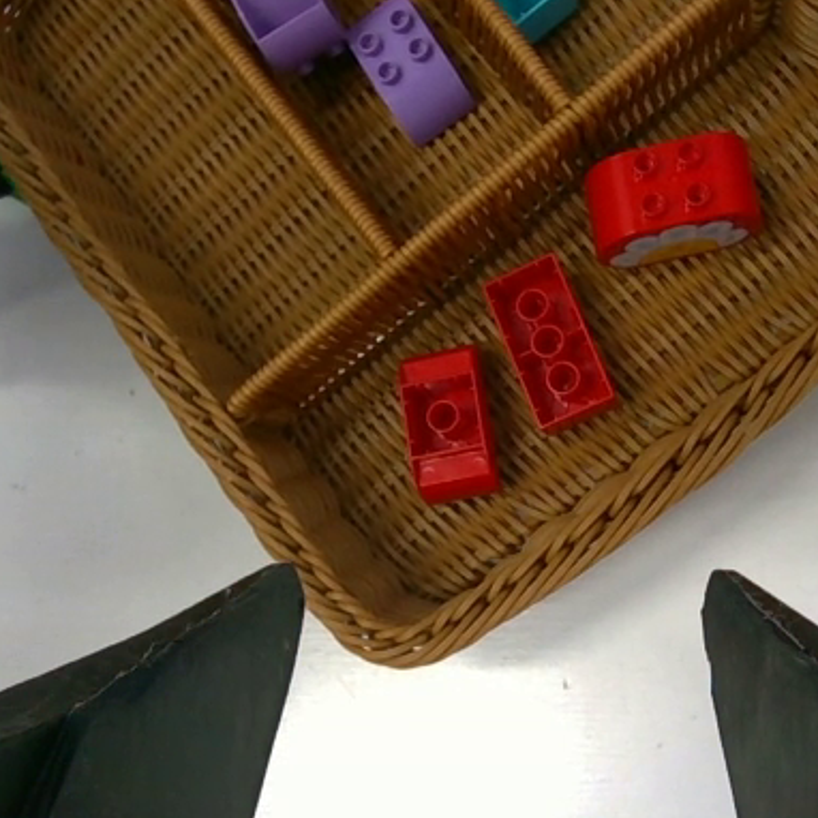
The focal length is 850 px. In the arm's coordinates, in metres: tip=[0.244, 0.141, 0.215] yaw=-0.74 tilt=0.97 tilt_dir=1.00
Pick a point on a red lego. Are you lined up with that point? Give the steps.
Red lego: at (675, 200)
Where the gripper would land if it went straight down: (640, 567)
Gap right in the image ~ 0.020 m
Gap up in the image ~ 0.134 m
Image right, in the arm's axes = (cos(yaw), sin(yaw)) = (cos(-0.74), sin(-0.74)) = (0.738, -0.674)
Image up, in the arm's axes = (-sin(yaw), cos(yaw)) = (0.674, 0.738)
Move = gap right * image right + gap up * image up = 0.020 * (0.738, -0.674) + 0.134 * (0.674, 0.738) = (0.105, 0.085) m
New position = tip + move = (0.244, 0.141) + (0.105, 0.085) = (0.349, 0.226) m
Length of the move = sqrt(0.105**2 + 0.085**2) = 0.135 m
Lined up (within 0.02 m)? 0.135 >= 0.02, so no
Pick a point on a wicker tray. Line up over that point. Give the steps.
Wicker tray: at (270, 245)
Where the gripper would land if it went straight down: (640, 567)
Gap right in the image ~ -0.161 m
Gap up in the image ~ 0.144 m
Image right, in the arm's axes = (cos(yaw), sin(yaw)) = (cos(-0.74), sin(-0.74)) = (0.738, -0.674)
Image up, in the arm's axes = (-sin(yaw), cos(yaw)) = (0.674, 0.738)
Move = gap right * image right + gap up * image up = -0.161 * (0.738, -0.674) + 0.144 * (0.674, 0.738) = (-0.022, 0.215) m
New position = tip + move = (0.244, 0.141) + (-0.022, 0.215) = (0.222, 0.356) m
Length of the move = sqrt((-0.022)**2 + 0.215**2) = 0.216 m
Already lined up (within 0.02 m)? 0.216 >= 0.02, so no
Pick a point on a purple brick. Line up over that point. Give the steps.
Purple brick: at (395, 46)
Where the gripper would land if it went straight down: (640, 567)
Gap right in the image ~ -0.094 m
Gap up in the image ~ 0.216 m
Image right, in the arm's axes = (cos(yaw), sin(yaw)) = (cos(-0.74), sin(-0.74)) = (0.738, -0.674)
Image up, in the arm's axes = (-sin(yaw), cos(yaw)) = (0.674, 0.738)
Move = gap right * image right + gap up * image up = -0.094 * (0.738, -0.674) + 0.216 * (0.674, 0.738) = (0.076, 0.223) m
New position = tip + move = (0.244, 0.141) + (0.076, 0.223) = (0.320, 0.364) m
Length of the move = sqrt(0.076**2 + 0.223**2) = 0.236 m
Already lined up (within 0.02 m)? 0.236 >= 0.02, so no
